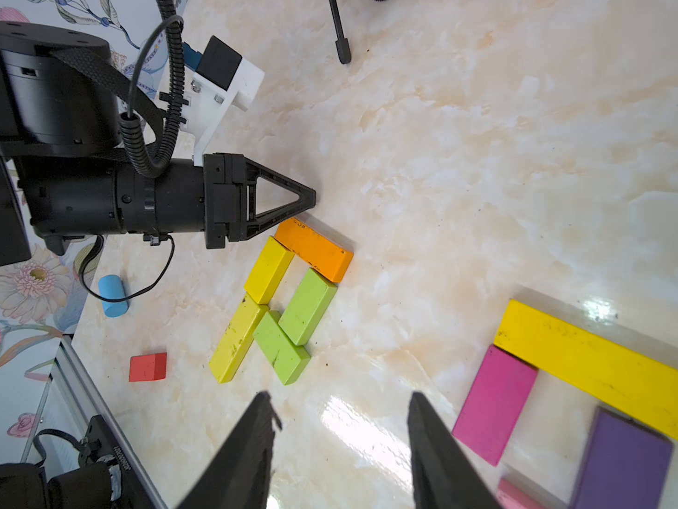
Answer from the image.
Question: Which of the two, the magenta bar or the blue cylinder, is further from the camera? Return JSON.
Answer: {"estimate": "blue cylinder"}

